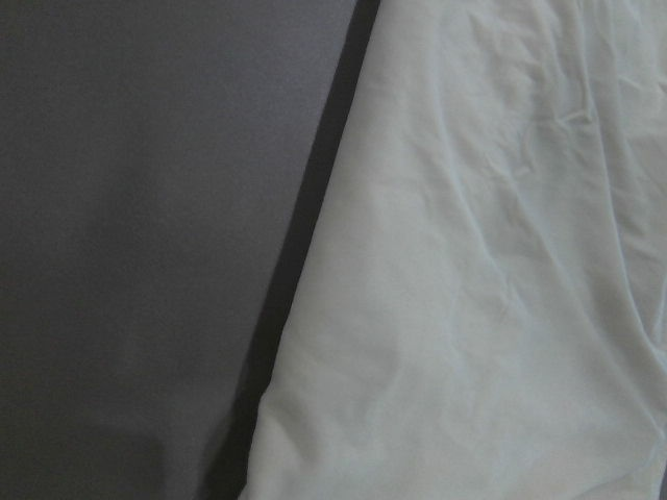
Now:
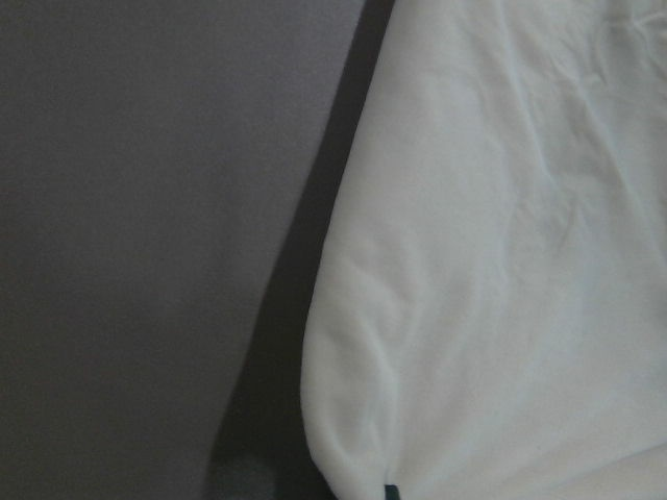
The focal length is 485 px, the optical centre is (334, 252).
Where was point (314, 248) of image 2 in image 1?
[281, 340]
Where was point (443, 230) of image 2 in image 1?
[393, 319]
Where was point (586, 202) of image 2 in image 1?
[520, 279]
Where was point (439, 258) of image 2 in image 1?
[390, 344]
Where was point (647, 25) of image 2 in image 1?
[570, 122]
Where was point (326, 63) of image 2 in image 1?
[290, 178]
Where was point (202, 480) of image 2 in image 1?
out of view
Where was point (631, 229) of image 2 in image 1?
[560, 299]
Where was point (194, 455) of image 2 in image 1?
out of view
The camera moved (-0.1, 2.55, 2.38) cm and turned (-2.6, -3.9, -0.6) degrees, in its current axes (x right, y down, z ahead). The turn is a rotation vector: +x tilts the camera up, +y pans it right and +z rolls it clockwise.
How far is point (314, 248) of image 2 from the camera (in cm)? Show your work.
Same point in image 1: (281, 340)
Lens distortion: small
Without the rotation = (281, 340) rotated by (2.6, 3.9, 0.6) degrees = (314, 317)
Parallax in y = 317 - 248 = 69 px
Pixels from centre = 317 - 252 = 65 px
Depth = (focal length * move down - pixels from centre * move ahead) / parallax = (485 * 2.55 - 65 * 2.38) / 69 = (1236.75 - 154.7) / 69 = 1082.05 / 69 = 15.7 cm
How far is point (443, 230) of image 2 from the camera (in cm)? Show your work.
Same point in image 1: (393, 319)
Lens distortion: small
Without the rotation = (393, 319) rotated by (2.6, 3.9, 0.6) degrees = (426, 298)
Parallax in y = 298 - 230 = 68 px
Pixels from centre = 298 - 252 = 46 px
Depth = (focal length * move down - pixels from centre * move ahead) / parallax = (485 * 2.55 - 46 * 2.38) / 68 = (1236.75 - 109.48) / 68 = 1127.27 / 68 = 16.6 cm
